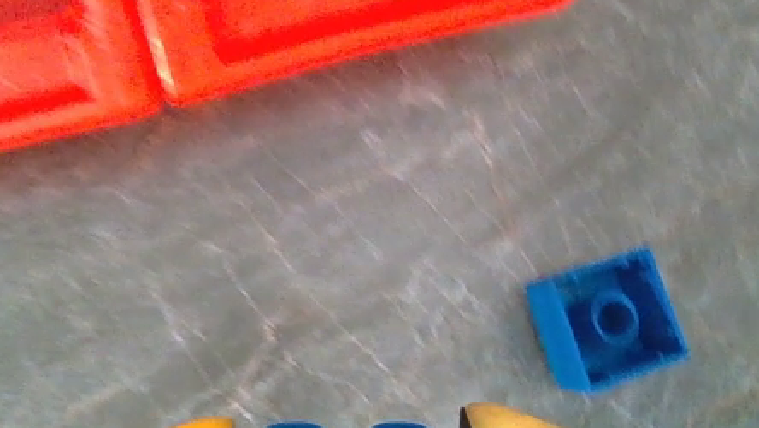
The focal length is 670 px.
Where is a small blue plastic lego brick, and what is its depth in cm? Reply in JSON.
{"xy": [604, 315], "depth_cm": 18.8}
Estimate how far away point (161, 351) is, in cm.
18.4
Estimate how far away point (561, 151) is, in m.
0.215
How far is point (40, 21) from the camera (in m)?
0.152
